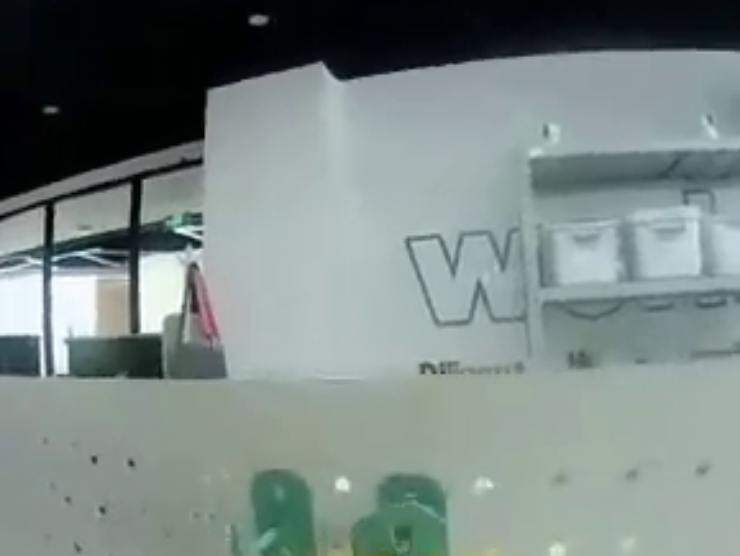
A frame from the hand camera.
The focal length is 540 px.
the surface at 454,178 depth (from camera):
270 centimeters
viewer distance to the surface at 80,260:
403 centimeters
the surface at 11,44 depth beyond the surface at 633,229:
41 centimeters
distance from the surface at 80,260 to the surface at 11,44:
212 centimeters
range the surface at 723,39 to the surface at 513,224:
164 centimeters
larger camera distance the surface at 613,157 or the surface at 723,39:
the surface at 723,39
